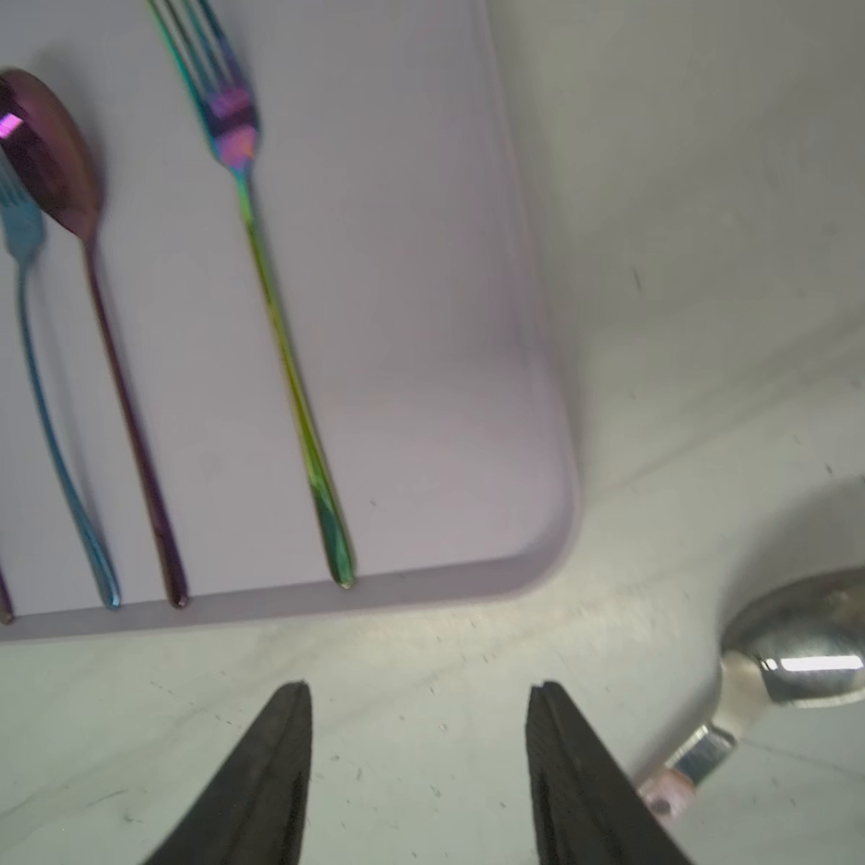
Looking at this wrist-camera photo, should the end effector go up or down to be pointed right at the iridescent fork seen at column 210, row 70? -> Up
What is the two-direction offset between the gripper axis and the blue fork seen at column 23, row 220? -> Left: 0.183 metres / up: 0.070 metres
How much approach distance remains between the fingertips and the iridescent fork seen at column 210, row 70? -> 0.155 metres
Is the tray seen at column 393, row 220 at a distance of less than 0.3 metres from the tips of the gripper fingers? Yes or no? -> Yes
